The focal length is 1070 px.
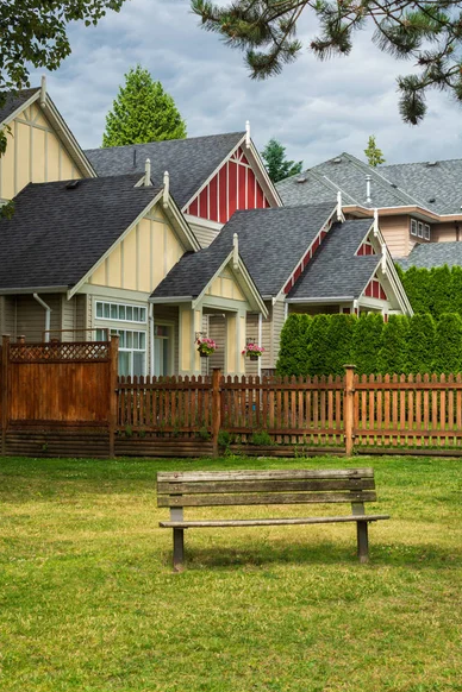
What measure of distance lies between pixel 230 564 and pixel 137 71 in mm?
61279

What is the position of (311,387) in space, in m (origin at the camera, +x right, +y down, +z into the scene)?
(1.52, 0.78, 20.31)

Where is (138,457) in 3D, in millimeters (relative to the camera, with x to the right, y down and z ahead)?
(-1809, 2182, 21052)

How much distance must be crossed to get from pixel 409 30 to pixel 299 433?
10134mm

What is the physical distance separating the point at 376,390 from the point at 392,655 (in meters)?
13.6

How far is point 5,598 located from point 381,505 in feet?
20.9

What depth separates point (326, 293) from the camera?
33.8m

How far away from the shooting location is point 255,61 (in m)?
11.9

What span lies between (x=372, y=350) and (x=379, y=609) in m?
20.6

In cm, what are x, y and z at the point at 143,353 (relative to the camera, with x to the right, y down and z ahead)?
(-226, 20, 2775)

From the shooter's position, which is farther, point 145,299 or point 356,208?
point 356,208

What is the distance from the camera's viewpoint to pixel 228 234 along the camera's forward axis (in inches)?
1432

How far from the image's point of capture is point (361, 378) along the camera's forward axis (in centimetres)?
2025

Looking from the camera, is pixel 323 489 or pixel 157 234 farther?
pixel 157 234

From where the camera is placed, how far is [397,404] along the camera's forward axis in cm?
1974

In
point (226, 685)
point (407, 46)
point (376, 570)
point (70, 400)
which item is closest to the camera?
point (226, 685)

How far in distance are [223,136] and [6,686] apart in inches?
1314

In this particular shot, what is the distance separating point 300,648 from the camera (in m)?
6.63

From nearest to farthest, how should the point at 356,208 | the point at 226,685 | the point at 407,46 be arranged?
the point at 226,685 < the point at 407,46 < the point at 356,208

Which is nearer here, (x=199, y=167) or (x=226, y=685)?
(x=226, y=685)

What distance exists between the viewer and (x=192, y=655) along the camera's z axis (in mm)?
6485

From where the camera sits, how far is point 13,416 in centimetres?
2177

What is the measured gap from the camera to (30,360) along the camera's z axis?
70.7 ft
